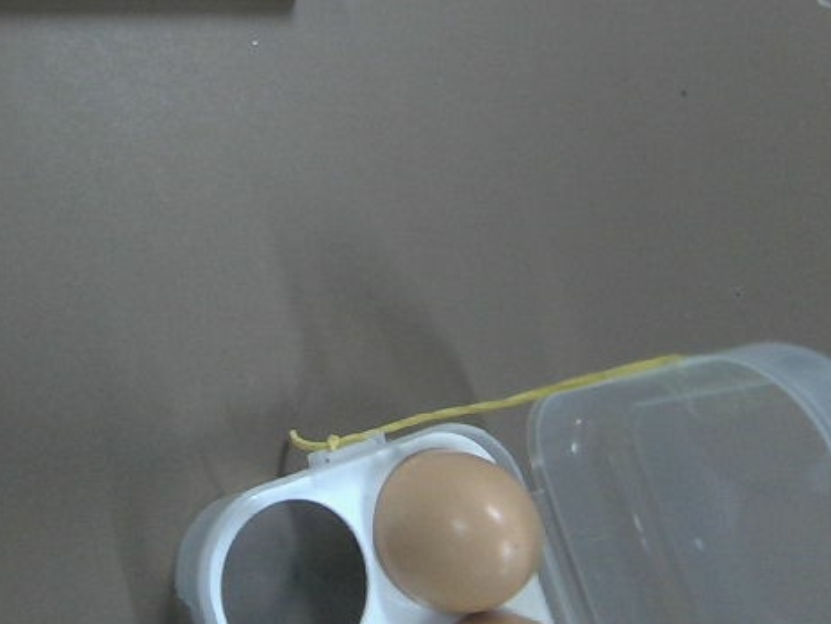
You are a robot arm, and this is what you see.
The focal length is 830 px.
Tell me if the egg at (x=455, y=517) would slide into a 2.1 cm opening without touching the sides. Return a boolean.
Answer: false
what depth is the egg at (x=455, y=517) at
Give it in cm. Just the number.
Answer: 21.4
